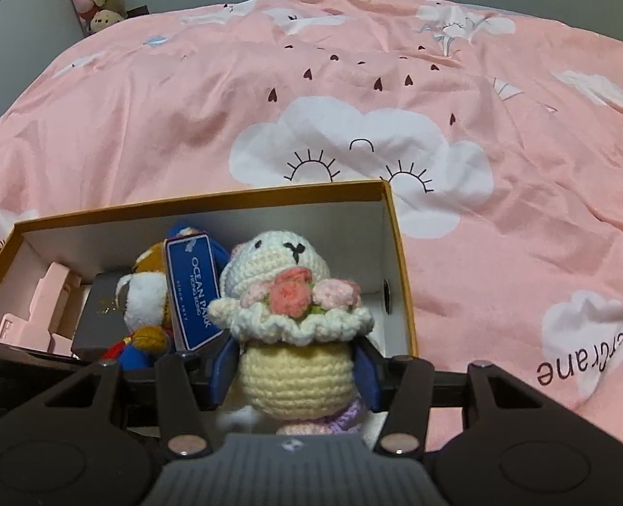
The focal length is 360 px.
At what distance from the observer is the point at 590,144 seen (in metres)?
0.338

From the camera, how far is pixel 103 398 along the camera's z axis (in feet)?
0.209

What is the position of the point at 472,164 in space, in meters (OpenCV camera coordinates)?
(0.145, -0.080, 0.297)

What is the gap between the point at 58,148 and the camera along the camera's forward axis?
1.072 ft

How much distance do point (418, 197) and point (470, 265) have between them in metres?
0.080

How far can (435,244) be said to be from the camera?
0.287 metres

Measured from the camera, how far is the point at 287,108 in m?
0.338

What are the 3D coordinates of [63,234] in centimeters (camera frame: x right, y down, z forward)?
(-19.1, -1.4, 23.2)

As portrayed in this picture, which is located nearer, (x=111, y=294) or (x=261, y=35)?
(x=111, y=294)

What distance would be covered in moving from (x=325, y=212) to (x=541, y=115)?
33.4cm

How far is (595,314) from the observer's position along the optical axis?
0.705ft

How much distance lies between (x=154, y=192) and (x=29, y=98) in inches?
22.19

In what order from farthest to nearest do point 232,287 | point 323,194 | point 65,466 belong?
point 323,194
point 232,287
point 65,466

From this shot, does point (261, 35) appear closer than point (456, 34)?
Yes

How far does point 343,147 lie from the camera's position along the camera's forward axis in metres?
0.328

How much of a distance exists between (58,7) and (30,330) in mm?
1971

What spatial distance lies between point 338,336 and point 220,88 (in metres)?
0.326

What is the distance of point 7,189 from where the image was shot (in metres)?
0.299

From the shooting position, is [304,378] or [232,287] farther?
[232,287]

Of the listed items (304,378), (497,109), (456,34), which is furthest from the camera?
(456,34)

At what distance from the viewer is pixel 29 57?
111.1 cm

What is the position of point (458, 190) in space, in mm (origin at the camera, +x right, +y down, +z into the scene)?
(131, -55, 299)

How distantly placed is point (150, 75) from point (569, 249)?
1.541 feet
